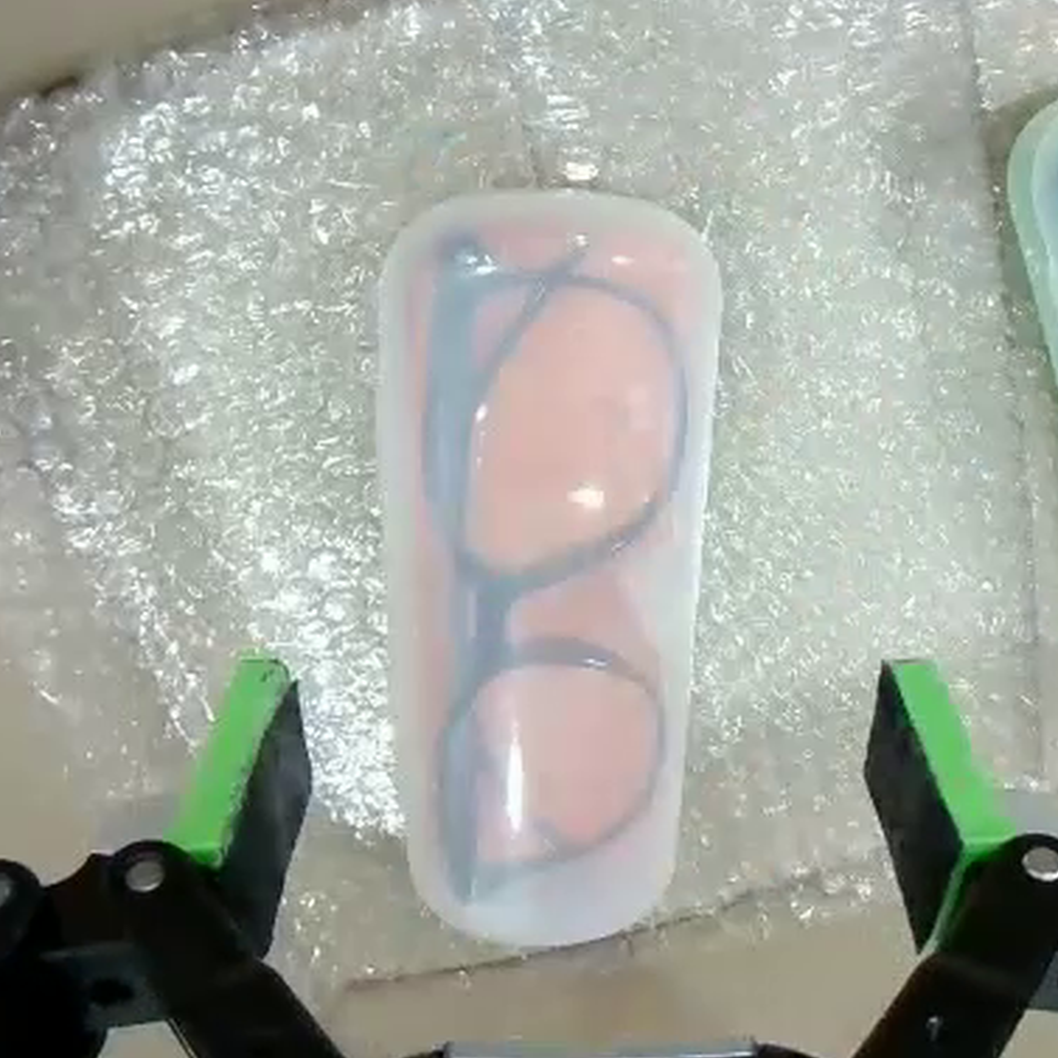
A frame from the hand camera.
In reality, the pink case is 66 millimetres wide.
